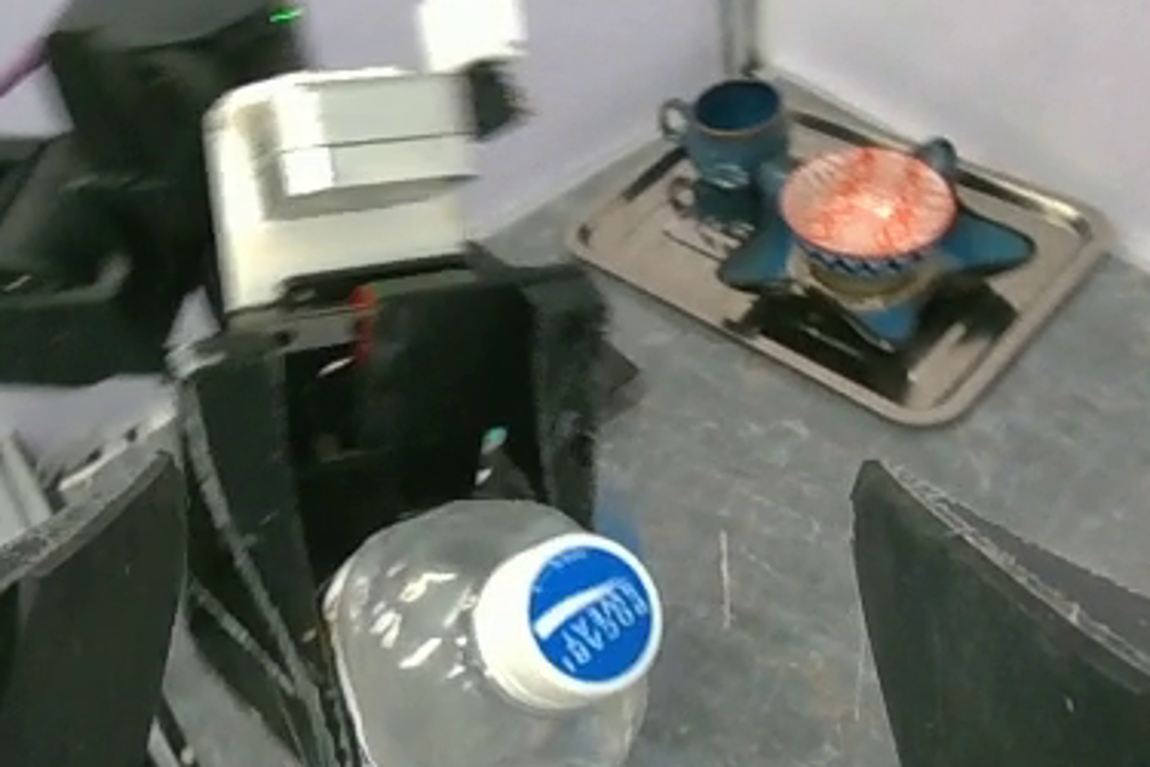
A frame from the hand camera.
- The direction from the blue-white label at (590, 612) to the metal tray at (639, 240) in the image: down or up?
- up
- Would carrying the metal tray at (639, 240) to the blue-white label move it farther from the camera or closer to the camera?
- closer
- Assess: is the blue-white label too wide for a finger spread of 0.04m?
- no
